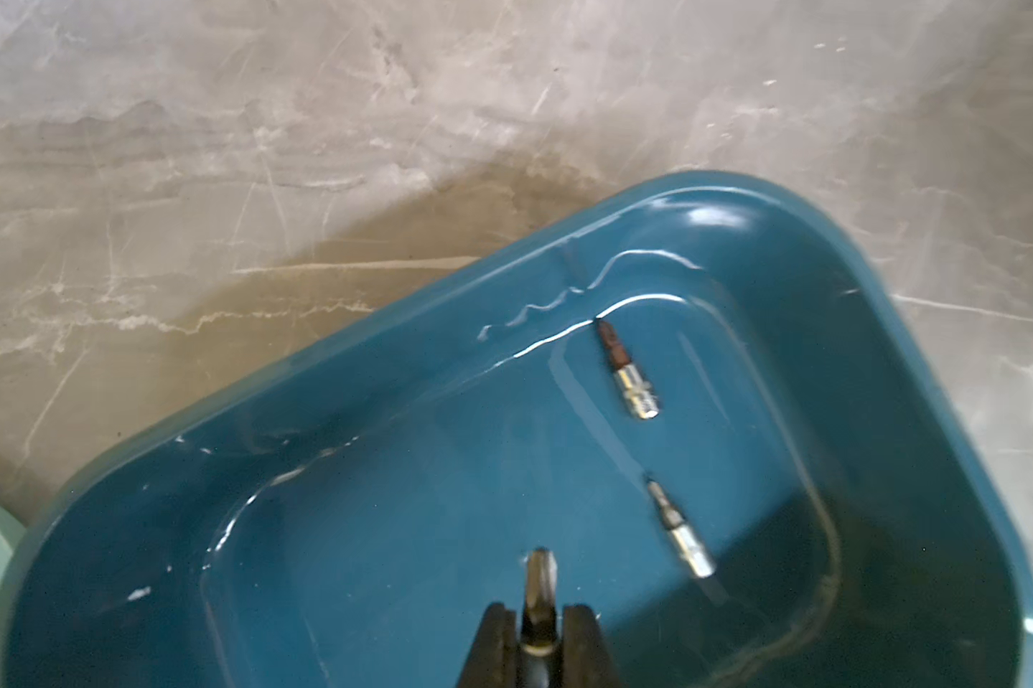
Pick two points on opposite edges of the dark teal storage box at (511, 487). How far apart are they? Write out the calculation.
True size ≈ 23.6 cm
Edge pixels: (65, 487), (995, 487)
Apparent size = 995 - 65 = 930 px
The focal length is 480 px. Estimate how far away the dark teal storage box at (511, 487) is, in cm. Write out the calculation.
Depth = focal length × true size / apparent size = 480 × 23.6 / 930 = 12.2 cm
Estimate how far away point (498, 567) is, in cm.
18.2
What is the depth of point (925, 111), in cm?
21.2
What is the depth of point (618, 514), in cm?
18.4
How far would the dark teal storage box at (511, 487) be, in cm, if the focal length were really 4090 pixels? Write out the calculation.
Depth = focal length × true size / apparent size = 4090 × 23.6 / 930 = 103.8 cm
